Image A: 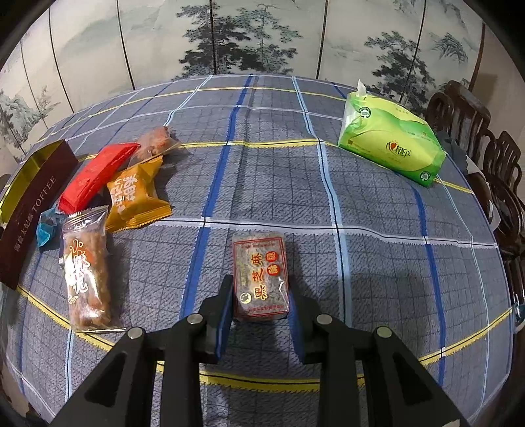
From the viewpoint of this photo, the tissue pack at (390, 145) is 17 centimetres away.
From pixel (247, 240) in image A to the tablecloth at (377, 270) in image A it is 10 centimetres.
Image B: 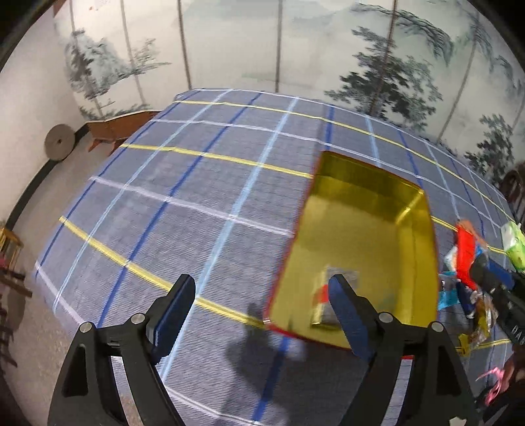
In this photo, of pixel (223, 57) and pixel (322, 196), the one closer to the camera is pixel (322, 196).
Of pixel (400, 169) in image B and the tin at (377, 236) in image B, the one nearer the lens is the tin at (377, 236) in image B.
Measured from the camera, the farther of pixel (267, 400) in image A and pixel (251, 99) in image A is pixel (251, 99) in image A.
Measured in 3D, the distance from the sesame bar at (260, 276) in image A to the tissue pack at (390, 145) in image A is 19 centimetres.
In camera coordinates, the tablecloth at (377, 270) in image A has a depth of 13 centimetres.
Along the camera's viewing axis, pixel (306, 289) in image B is 20 centimetres out.
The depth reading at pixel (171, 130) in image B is 38 centimetres.
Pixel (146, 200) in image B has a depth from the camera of 27 centimetres.
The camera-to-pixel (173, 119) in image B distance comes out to 41 centimetres.
